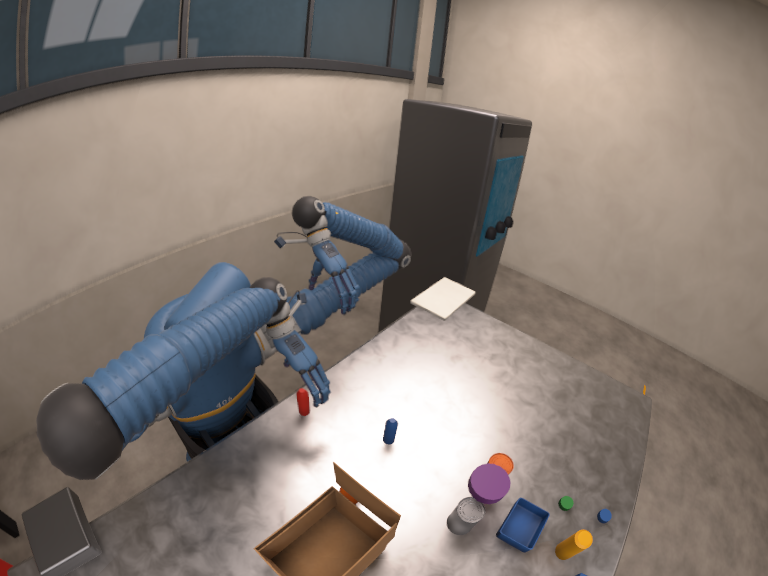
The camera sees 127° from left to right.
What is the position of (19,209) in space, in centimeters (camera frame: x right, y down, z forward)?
(-170.4, -36.7, 93.4)

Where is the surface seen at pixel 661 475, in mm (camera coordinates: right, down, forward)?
(1725, 1165, 1429)

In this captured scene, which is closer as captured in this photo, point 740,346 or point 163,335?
point 163,335

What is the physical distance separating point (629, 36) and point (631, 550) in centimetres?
358.7

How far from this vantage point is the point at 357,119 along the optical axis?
2482 millimetres

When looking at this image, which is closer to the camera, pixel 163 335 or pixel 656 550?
pixel 163 335

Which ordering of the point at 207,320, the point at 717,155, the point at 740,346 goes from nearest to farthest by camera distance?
the point at 207,320, the point at 717,155, the point at 740,346

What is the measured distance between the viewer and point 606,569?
1.621ft

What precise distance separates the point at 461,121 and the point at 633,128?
6.640ft

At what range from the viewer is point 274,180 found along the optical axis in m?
2.158

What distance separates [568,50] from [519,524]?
3.317 m

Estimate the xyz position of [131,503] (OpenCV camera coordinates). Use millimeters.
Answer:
(-590, 504, 542)

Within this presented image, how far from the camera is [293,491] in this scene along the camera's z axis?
672mm

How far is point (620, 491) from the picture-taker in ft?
2.206

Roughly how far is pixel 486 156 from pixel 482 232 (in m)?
0.385

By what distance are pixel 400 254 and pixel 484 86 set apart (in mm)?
2627

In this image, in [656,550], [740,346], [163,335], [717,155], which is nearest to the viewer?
[163,335]

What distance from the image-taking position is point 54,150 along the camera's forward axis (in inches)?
38.85

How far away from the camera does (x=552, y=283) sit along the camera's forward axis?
3.219 meters

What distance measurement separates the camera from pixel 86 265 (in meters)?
1.347

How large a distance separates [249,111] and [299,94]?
390 millimetres

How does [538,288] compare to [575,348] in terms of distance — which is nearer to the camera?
[575,348]

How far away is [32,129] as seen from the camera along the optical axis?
847mm
